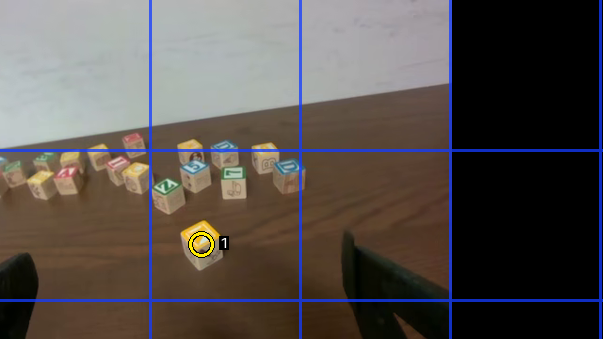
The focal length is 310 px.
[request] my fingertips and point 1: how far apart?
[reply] 20.0cm
